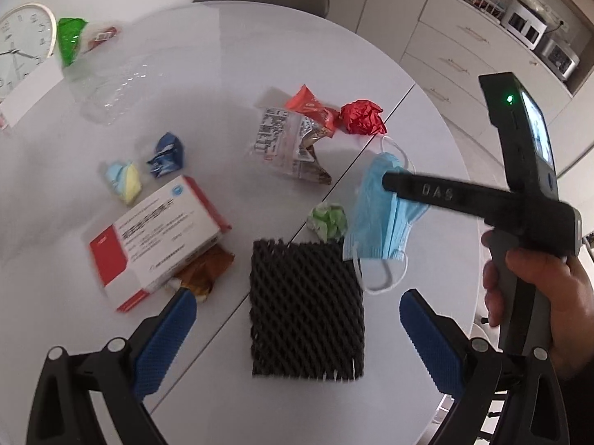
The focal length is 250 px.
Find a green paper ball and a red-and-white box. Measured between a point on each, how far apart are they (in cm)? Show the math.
Green paper ball: pixel (329, 220), depth ≈ 23.4 cm
Red-and-white box: pixel (155, 240), depth ≈ 20.3 cm
Offset in the image plane ≈ 16.1 cm
Depth offset = 23.4 − 20.3 = 3.1 cm
Straight-line distance = √(offset in the image plane² + depth offset²) = √(16.1² + 3.1²) = 16.4 cm
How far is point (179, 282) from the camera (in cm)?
19.9
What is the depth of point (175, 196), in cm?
22.4
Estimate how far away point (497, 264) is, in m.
0.13
